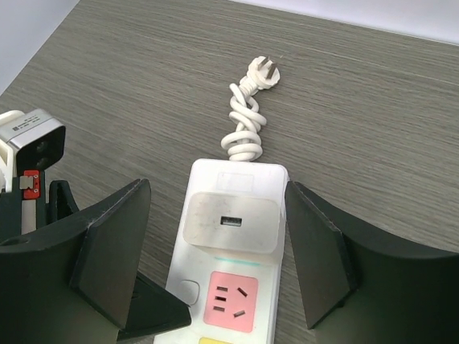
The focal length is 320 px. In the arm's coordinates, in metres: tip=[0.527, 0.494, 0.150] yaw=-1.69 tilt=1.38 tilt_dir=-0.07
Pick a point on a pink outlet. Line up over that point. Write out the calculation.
Pink outlet: pixel (232, 292)
Going straight down, the gripper lands at: (230, 209)
Error right in the image ≈ -0.010 m
Error up in the image ≈ -0.039 m
Image right, in the arm's axes = (cos(yaw), sin(yaw)) = (cos(-1.69), sin(-1.69)) = (-0.119, -0.993)
Image up, in the arm's axes = (-sin(yaw), cos(yaw)) = (0.993, -0.119)
Move = error right × image right + error up × image up = -0.010 × (-0.119, -0.993) + (-0.039) × (0.993, -0.119) = (-0.038, 0.015) m
Goal = tip + move = (0.527, 0.494) + (-0.038, 0.015) = (0.489, 0.509) m
Length of the move = √((-0.038)² + 0.015²) = 0.041 m
Lined up before the move (within 0.02 m)? 0.041 ≥ 0.02, so no
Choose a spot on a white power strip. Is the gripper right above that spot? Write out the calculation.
White power strip: pixel (225, 268)
Going straight down, the gripper lands at: (230, 209)
Error right in the image ≈ -0.015 m
Error up in the image ≈ -0.023 m
Image right, in the arm's axes = (cos(yaw), sin(yaw)) = (cos(-1.69), sin(-1.69)) = (-0.119, -0.993)
Image up, in the arm's axes = (-sin(yaw), cos(yaw)) = (0.993, -0.119)
Move = error right × image right + error up × image up = -0.015 × (-0.119, -0.993) + (-0.023) × (0.993, -0.119) = (-0.021, 0.018) m
Goal = tip + move = (0.527, 0.494) + (-0.021, 0.018) = (0.506, 0.512) m
Length of the move = √((-0.021)² + 0.018²) = 0.028 m
Lined up (within 0.02 m)? 0.028 ≥ 0.02, so no
